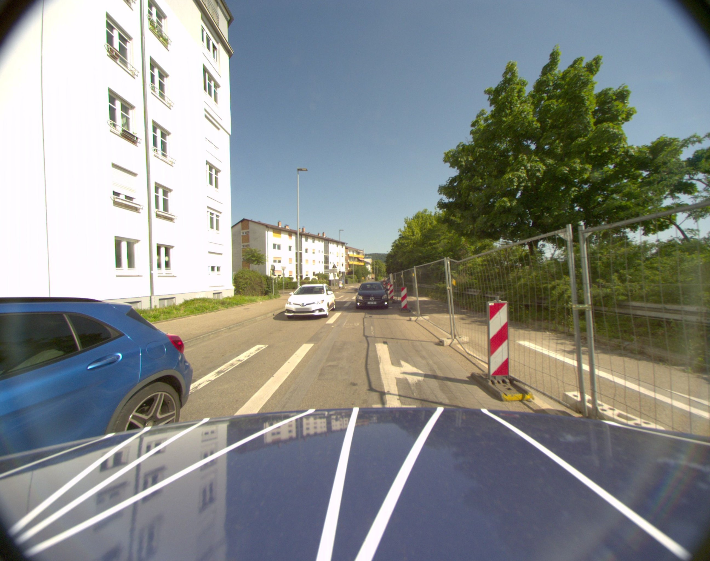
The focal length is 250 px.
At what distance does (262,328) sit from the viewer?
9.29m

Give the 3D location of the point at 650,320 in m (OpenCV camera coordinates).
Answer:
(6.37, 0.79, 5.40)

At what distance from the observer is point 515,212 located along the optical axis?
366 inches

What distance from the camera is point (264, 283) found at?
21319 mm

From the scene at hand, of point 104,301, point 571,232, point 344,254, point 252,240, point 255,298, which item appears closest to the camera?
point 104,301

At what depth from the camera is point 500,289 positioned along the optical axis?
10.4 m

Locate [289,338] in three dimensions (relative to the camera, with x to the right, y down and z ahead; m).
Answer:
(-2.01, 1.65, 7.50)

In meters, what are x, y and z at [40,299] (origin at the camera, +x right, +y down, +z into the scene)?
(-9.43, 0.49, 7.44)

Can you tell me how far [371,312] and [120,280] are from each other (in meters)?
10.7

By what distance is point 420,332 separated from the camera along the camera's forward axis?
791cm

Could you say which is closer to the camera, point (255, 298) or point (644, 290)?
point (644, 290)

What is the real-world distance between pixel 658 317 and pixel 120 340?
9086mm

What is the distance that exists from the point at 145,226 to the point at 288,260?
4640cm

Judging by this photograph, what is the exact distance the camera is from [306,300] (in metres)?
10.4

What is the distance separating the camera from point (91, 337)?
199 cm

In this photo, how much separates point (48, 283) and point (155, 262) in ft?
13.0

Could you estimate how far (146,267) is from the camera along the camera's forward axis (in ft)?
36.1

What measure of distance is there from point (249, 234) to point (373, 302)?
160 ft

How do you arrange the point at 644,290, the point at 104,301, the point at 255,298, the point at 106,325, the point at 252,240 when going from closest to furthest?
the point at 106,325 → the point at 644,290 → the point at 104,301 → the point at 255,298 → the point at 252,240

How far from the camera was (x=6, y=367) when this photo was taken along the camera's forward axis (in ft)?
5.45

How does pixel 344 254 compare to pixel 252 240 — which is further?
pixel 344 254

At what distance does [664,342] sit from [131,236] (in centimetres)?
1661

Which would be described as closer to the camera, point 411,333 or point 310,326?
point 411,333
